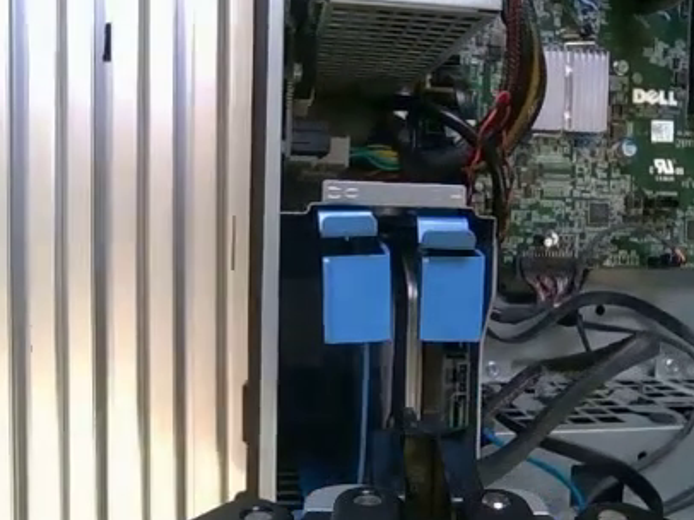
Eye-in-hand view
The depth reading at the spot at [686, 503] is 28 cm.
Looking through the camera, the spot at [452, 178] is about 29 cm away.
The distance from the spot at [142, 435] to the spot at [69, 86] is 18 cm.
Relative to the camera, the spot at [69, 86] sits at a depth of 34 cm.
